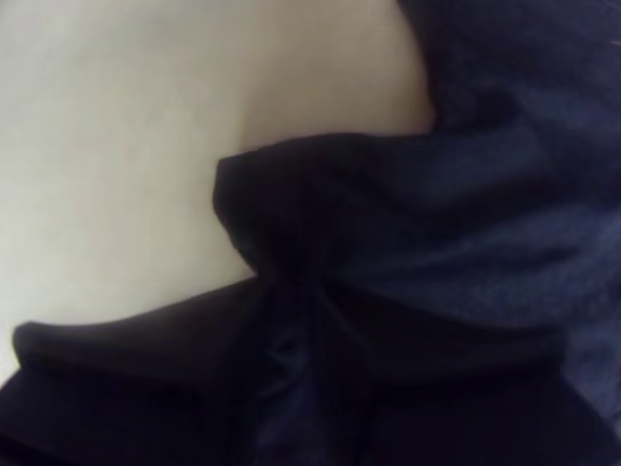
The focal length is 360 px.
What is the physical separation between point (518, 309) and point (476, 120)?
7.5cm

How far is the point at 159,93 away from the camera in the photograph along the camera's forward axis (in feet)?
0.389

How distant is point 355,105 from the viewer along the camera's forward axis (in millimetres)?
125

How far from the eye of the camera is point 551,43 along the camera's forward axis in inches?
5.32

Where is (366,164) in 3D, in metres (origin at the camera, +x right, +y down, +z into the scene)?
(0.019, -0.023, 0.118)

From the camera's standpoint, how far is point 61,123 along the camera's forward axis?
0.115 metres

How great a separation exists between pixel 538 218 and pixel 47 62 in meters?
0.219

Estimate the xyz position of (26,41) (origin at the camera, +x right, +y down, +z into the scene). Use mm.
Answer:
(-138, -88, 115)

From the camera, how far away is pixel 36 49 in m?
0.115

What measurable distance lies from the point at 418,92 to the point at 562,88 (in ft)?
0.264

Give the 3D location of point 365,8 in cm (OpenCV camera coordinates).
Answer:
(2.4, -9.3, 12.9)

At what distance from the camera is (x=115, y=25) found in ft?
0.391

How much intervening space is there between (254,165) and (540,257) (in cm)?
11.7

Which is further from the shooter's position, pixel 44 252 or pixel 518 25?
pixel 518 25

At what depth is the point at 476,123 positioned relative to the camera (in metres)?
0.122

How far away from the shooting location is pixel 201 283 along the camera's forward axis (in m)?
0.117

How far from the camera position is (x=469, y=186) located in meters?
0.120

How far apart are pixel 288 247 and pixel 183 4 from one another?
0.110 meters

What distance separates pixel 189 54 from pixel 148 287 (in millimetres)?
88
